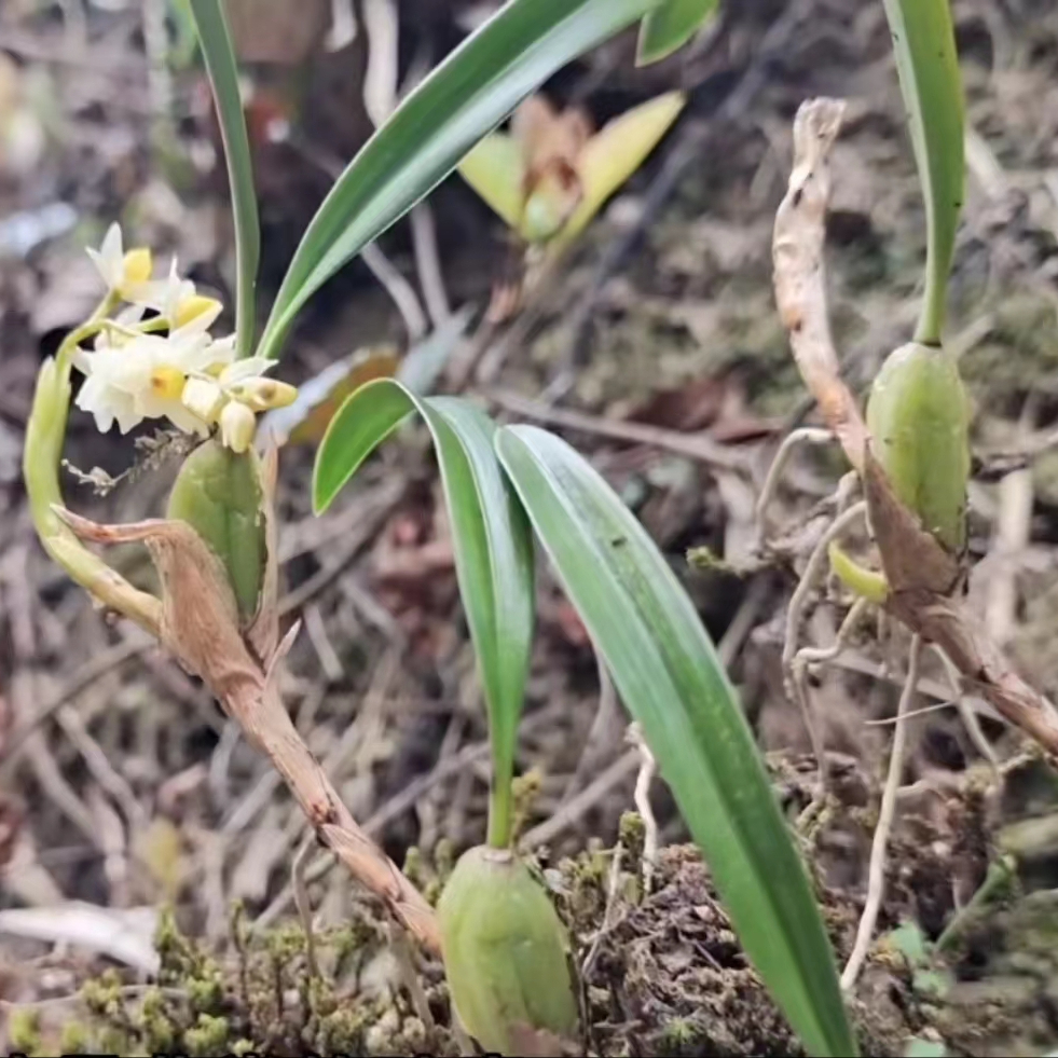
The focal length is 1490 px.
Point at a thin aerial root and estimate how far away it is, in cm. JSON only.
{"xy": [883, 824], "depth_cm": 16.6}
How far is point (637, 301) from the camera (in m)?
0.308
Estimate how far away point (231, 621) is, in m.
0.155
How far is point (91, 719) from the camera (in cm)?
29.8
